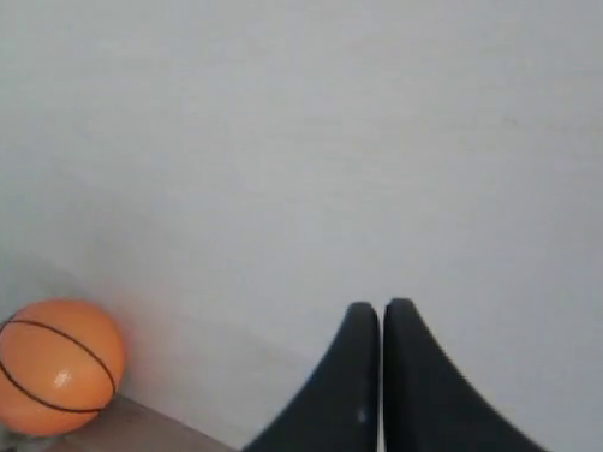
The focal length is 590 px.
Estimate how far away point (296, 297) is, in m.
0.253
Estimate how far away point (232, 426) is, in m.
0.274
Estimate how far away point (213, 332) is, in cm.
27.9
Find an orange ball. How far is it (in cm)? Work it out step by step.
Pixel: (57, 369)
Opposite edges: (61, 299), (61, 433)
Span in pixels = 433 - 299 = 134 px
Actual span ≈ 5.8 cm
Depth = focal length · actual span / span in pixels = 590 · 5.8 / 134 = 25.5 cm
